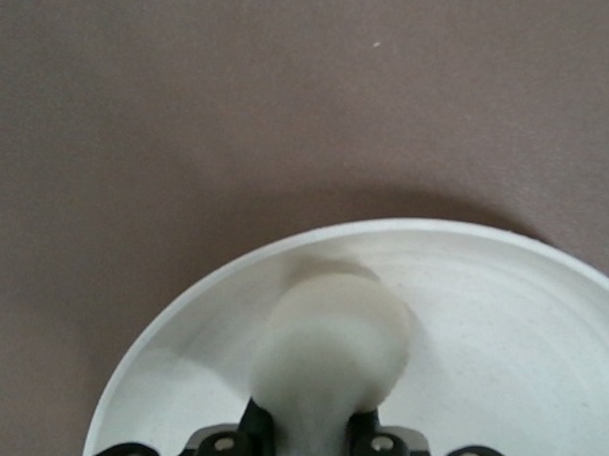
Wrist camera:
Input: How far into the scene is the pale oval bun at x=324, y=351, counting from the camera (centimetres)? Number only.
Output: 13.2
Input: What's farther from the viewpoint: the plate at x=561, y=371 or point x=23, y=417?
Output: point x=23, y=417
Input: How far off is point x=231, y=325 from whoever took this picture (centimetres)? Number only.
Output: 16.4
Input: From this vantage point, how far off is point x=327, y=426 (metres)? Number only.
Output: 0.132
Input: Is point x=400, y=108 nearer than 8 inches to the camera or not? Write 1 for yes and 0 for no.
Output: 1
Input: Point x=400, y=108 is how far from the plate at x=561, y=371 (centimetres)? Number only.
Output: 9.8
